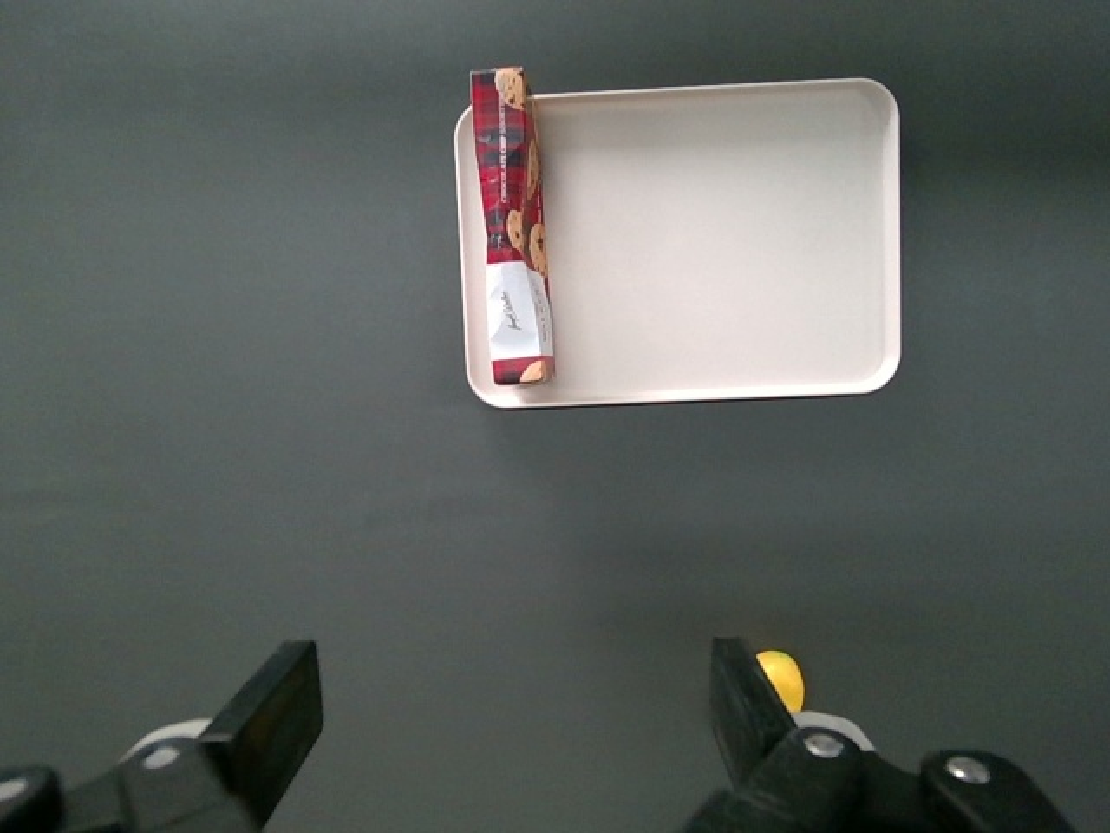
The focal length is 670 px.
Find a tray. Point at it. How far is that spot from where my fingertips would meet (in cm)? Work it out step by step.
Where the fingertips would meet: at (510, 641), depth ≈ 16.3 cm
Tray: at (722, 217), depth ≈ 55.9 cm
Forward = object depth − fingertip depth = 55.9 − 16.3 = 39.6 cm
Right of the fingertips ≈ 14.7 cm
Down from the fingertips ≈ -22.6 cm
Distance = √(forward² + right² + down²) = √(39.6² + 14.7² + (-22.6)²) = 47.9 cm
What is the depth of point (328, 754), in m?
0.59
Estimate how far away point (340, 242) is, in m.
0.57
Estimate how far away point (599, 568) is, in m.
0.57
